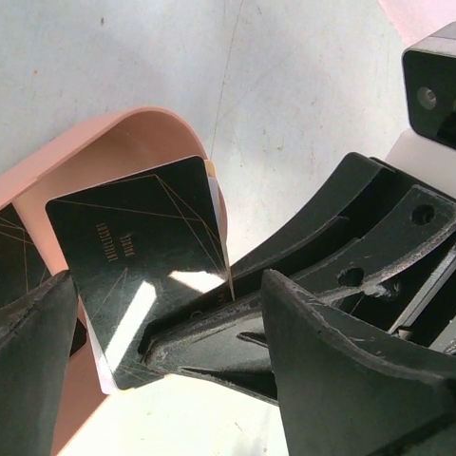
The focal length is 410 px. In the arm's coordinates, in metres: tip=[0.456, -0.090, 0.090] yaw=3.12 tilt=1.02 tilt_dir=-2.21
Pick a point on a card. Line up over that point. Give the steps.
Card: at (136, 225)
Where the gripper would land: (168, 278)
Error right in the picture ≈ -0.016 m
Error up in the picture ≈ 0.021 m
Picture right, in the arm's axes = (cos(yaw), sin(yaw)) = (cos(3.12), sin(3.12)) = (-1.000, 0.022)
Picture up, in the arm's axes = (-sin(yaw), cos(yaw)) = (-0.022, -1.000)
Move = error right × picture right + error up × picture up = -0.016 × (-1.000, 0.022) + 0.021 × (-0.022, -1.000) = (0.016, -0.021) m
Target = tip + move = (0.456, -0.090) + (0.016, -0.021) = (0.472, -0.111) m
Distance to move = √(0.016² + (-0.021)²) = 0.026 m
Lined up to begin with (within 0.02 m)? 0.026 ≥ 0.02, so no
